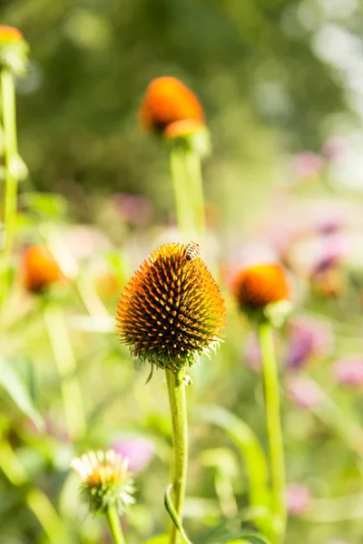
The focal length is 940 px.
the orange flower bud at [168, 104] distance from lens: 52.5 centimeters.
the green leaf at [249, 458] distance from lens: 38.6 centimeters.
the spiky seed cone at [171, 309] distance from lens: 29.9 centimeters.
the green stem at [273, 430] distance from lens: 37.6 centimeters.
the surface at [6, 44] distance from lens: 42.3 centimeters.
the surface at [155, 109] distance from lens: 52.7 centimeters.
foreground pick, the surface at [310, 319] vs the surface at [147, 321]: The surface at [147, 321].
